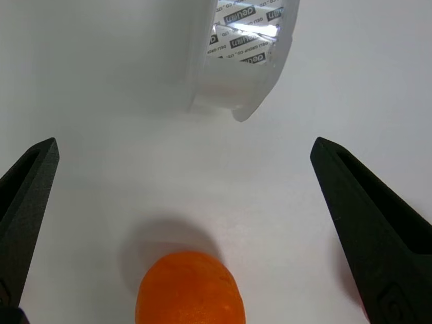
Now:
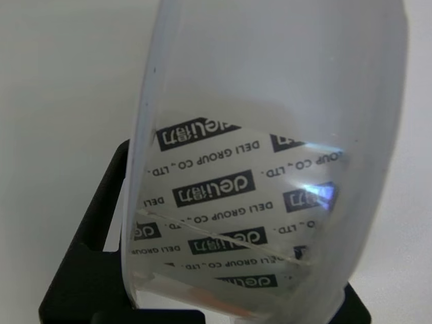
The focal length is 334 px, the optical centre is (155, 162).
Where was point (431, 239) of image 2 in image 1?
[349, 133]
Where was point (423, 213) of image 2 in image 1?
[346, 115]
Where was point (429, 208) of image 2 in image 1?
[350, 113]
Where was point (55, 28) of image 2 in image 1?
out of view
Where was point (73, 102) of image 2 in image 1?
[135, 12]
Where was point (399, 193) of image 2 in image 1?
[333, 101]
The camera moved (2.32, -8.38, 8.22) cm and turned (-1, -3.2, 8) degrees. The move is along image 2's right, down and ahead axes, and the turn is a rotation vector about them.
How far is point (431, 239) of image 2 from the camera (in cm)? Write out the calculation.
In image 1: (349, 133)
Lens distortion: too large to triangulate
Estimated depth ≈ 15.7 cm
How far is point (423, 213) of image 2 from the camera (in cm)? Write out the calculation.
In image 1: (346, 115)
Lens distortion: small
Corrected for the turn = (346, 115) rotated by (1, 3.2, -8) degrees = (363, 79)
Disparity in y = 79 − 213 = -134 px
Pixels from centre = 79 − 162 = -83 px
Depth = (focal length × move down − pixels from centre × move ahead) ÷ disparity = (334 × (-8.38) − (-83) × 8.22) ÷ (-134) = (-2798.92 − (-682.26)) ÷ (-134) = -2116.66 ÷ (-134) = 15.8 cm
